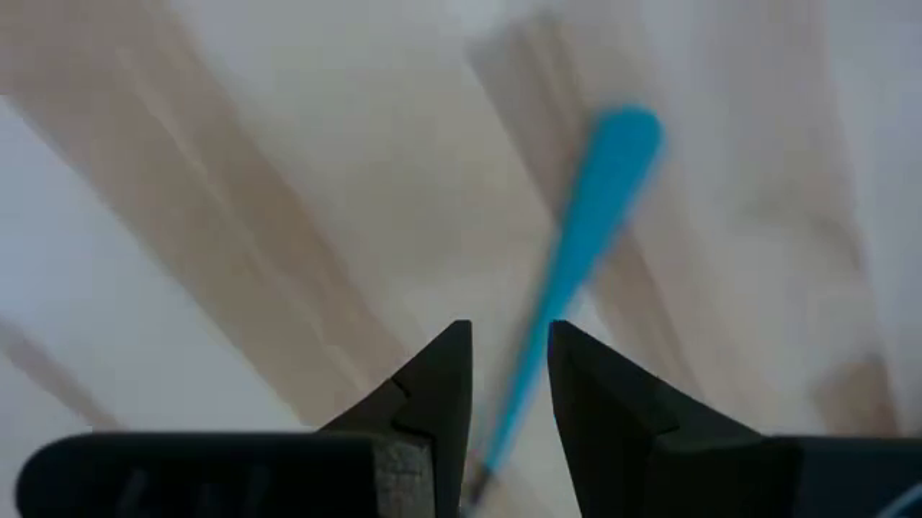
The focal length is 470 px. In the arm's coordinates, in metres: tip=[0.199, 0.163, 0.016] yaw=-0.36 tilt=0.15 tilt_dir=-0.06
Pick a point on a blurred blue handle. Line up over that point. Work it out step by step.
Blurred blue handle: pixel (591, 216)
Going straight down, the gripper lands at: (492, 293)
Offset right in the image: about 0.028 m
Offset up in the image: about 0.021 m
Image right, in the arm's axes = (cos(yaw), sin(yaw)) = (cos(-0.36), sin(-0.36)) = (0.936, -0.352)
Image up, in the arm's axes = (-sin(yaw), cos(yaw)) = (0.352, 0.936)
Move = offset right * image right + offset up * image up = 0.028 * (0.936, -0.352) + 0.021 * (0.352, 0.936) = (0.034, 0.010) m
Target = tip + move = (0.199, 0.163) + (0.034, 0.010) = (0.233, 0.173) m
Length of the move = sqrt(0.034^2 + 0.010^2) = 0.035 m
Already lined up (within 0.02 m)? 0.035 >= 0.02, so no
